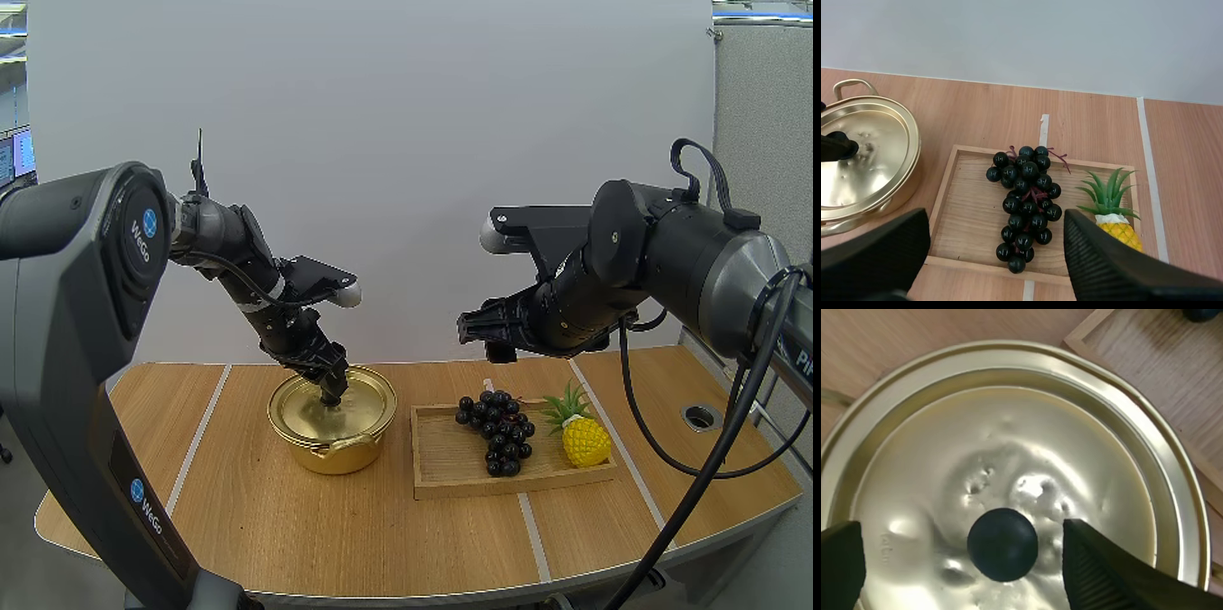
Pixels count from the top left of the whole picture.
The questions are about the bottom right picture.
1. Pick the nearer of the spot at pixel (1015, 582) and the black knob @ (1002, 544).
the black knob @ (1002, 544)
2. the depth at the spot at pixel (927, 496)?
~5.8 in
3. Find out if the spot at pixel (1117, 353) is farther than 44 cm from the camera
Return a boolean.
false
